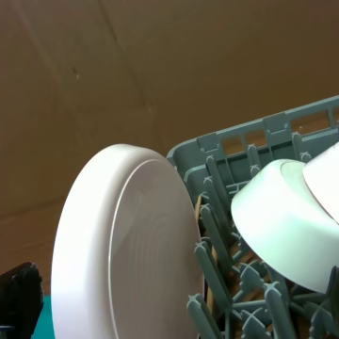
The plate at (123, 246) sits 0.08m from the gripper's fingertips.
